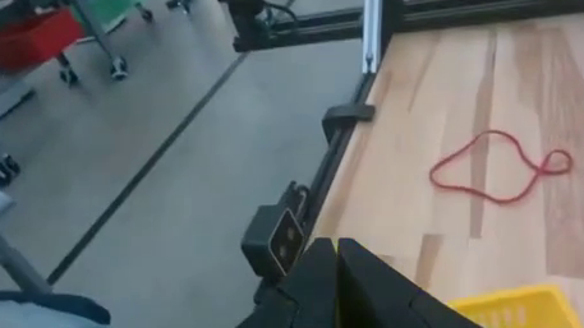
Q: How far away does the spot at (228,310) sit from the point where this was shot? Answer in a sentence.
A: From the viewpoint of this photo, the spot at (228,310) is 134.6 centimeters away.
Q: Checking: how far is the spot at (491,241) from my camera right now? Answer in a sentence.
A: The spot at (491,241) lies at roughly 31.4 centimeters from the camera.
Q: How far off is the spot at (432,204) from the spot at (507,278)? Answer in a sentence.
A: The direct distance between the spot at (507,278) and the spot at (432,204) works out to 9.0 centimeters.
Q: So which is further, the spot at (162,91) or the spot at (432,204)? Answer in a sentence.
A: Of the two, the spot at (162,91) and the spot at (432,204), the farther is the spot at (162,91).
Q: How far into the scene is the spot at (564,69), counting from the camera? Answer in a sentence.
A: From the look of it, the spot at (564,69) is 44.9 centimeters from the camera.
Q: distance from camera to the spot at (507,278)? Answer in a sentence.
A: The spot at (507,278) sits 28.7 centimeters from the camera.
